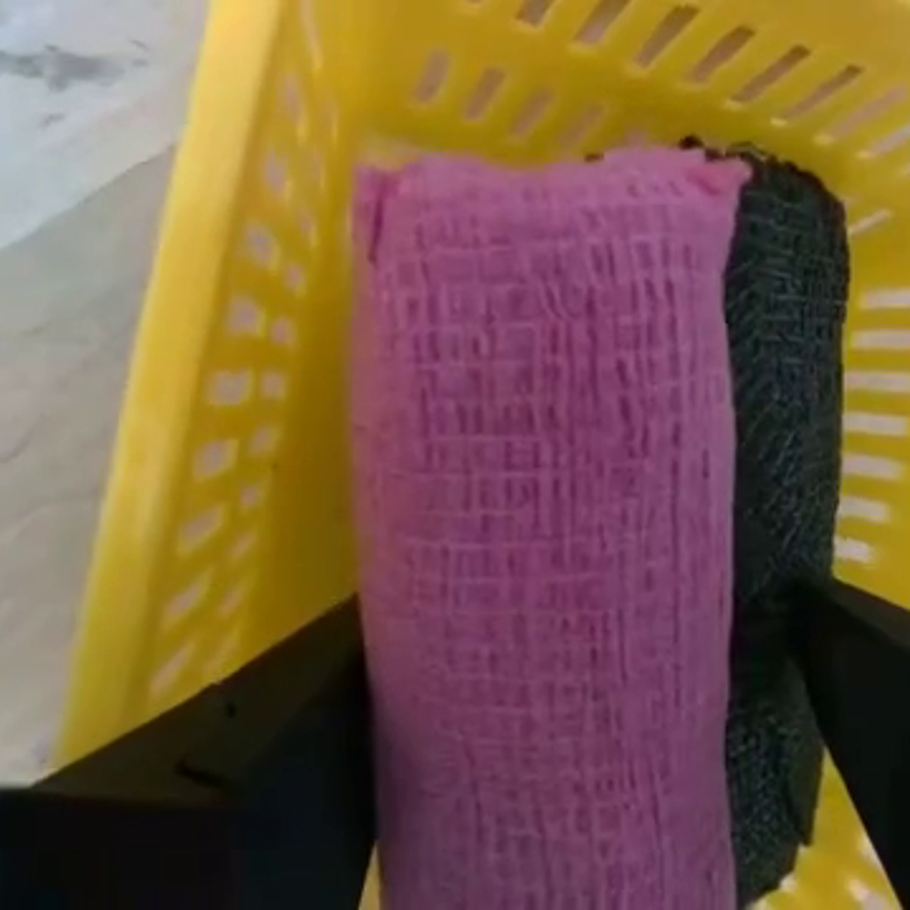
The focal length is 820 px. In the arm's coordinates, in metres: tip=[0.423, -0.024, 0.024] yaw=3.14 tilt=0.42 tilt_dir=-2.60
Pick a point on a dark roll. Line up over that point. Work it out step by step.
Dark roll: at (777, 635)
Where the gripper would land: (605, 607)
Offset right in the picture ≈ 0.015 m
Offset up in the picture ≈ 0.000 m
Picture right, in the arm's axes = (cos(yaw), sin(yaw)) = (cos(3.14), sin(3.14)) = (-1.000, 0.002)
Picture up, in the arm's axes = (-sin(yaw), cos(yaw)) = (-0.002, -1.000)
Move = offset right × picture right + offset up × picture up = 0.015 × (-1.000, 0.002) + 0.000 × (-0.002, -1.000) = (-0.015, 0.000) m
Target = tip + move = (0.423, -0.024) + (-0.015, 0.000) = (0.408, -0.024) m
Distance to move = √((-0.015)² + 0.000²) = 0.015 m
Lined up before moving (within 0.02 m)? 0.015 < 0.02, so yes
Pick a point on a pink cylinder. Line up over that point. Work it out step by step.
Pink cylinder: at (537, 456)
Where the gripper would land: (605, 607)
Offset right in the picture ≈ -0.022 m
Offset up in the picture ≈ 0.025 m
Picture right, in the arm's axes = (cos(yaw), sin(yaw)) = (cos(3.14), sin(3.14)) = (-1.000, 0.002)
Picture up, in the arm's axes = (-sin(yaw), cos(yaw)) = (-0.002, -1.000)
Move = offset right × picture right + offset up × picture up = -0.022 × (-1.000, 0.002) + 0.025 × (-0.002, -1.000) = (0.022, -0.025) m
Target = tip + move = (0.423, -0.024) + (0.022, -0.025) = (0.445, -0.049) m
Distance to move = √(0.022² + (-0.025)²) = 0.033 m
Lined up before moving (within 0.02 m)? 0.033 ≥ 0.02, so no
